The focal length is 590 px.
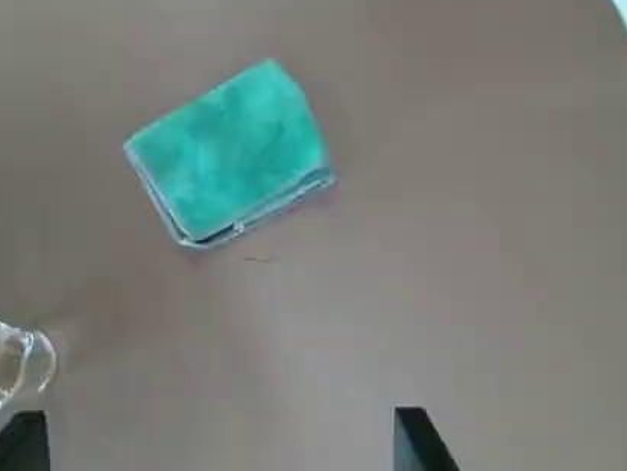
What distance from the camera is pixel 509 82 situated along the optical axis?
1.733 ft

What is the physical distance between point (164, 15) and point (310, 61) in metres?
0.14

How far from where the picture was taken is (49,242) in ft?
1.54

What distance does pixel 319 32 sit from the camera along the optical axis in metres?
0.52

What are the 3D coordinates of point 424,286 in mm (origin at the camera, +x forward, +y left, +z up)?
(489, -89, -41)

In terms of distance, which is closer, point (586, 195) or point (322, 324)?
point (322, 324)

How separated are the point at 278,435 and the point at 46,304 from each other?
0.21m

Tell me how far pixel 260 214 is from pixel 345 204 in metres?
0.07

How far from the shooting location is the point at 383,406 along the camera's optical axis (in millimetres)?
469

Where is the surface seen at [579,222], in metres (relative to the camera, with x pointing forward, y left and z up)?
(0.510, -0.220, 0.011)

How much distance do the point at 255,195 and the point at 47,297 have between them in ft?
0.62

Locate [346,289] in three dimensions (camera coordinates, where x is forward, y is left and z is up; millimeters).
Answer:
(483, -26, -43)

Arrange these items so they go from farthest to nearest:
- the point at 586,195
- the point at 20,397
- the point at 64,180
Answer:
the point at 586,195, the point at 64,180, the point at 20,397

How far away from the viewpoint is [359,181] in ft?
1.64

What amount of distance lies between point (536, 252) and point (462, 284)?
68 millimetres

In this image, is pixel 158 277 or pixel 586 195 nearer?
pixel 158 277

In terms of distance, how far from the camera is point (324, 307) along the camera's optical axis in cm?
47.9

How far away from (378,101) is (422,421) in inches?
15.64

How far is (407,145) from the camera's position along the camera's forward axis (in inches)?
20.07

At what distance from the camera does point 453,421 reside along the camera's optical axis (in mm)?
472

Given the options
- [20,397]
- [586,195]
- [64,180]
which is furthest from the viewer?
[586,195]

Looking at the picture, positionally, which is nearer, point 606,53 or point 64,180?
point 64,180

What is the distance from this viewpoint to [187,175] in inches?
18.75
